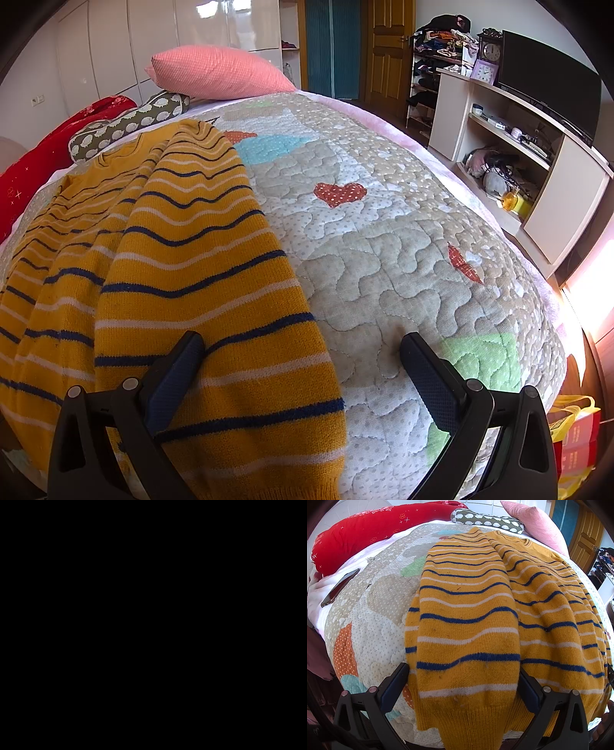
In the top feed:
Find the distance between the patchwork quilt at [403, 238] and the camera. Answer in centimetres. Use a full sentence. In camera coordinates, the patchwork quilt at [403, 238] has a depth of 14.7 cm.
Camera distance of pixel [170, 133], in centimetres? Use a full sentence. Pixel [170, 133] lies at roughly 31.5 cm from the camera.
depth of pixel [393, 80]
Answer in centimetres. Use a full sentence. The camera is separated from pixel [393, 80] by 176.9 cm.
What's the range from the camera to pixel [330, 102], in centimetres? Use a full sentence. Pixel [330, 102] sits 40.8 cm from the camera.
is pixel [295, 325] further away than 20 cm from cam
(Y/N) N.
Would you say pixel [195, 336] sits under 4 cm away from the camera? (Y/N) N.
